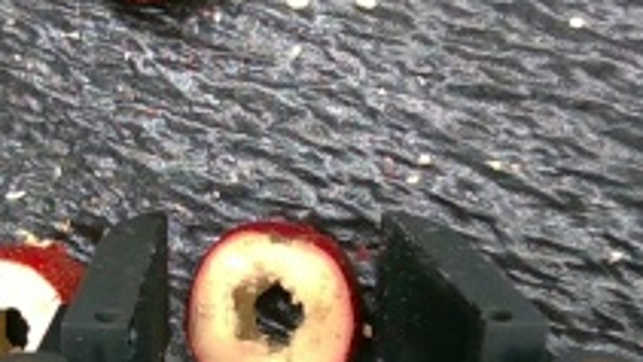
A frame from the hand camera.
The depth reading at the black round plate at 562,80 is 4.6 in.
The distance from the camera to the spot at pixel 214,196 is 4.8 in.
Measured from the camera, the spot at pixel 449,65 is 4.7 in away.
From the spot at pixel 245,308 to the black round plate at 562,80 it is 2.5 in.
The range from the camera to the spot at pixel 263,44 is 4.9 in.
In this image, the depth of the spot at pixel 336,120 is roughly 4.8 in.
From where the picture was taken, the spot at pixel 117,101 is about 4.9 in away.
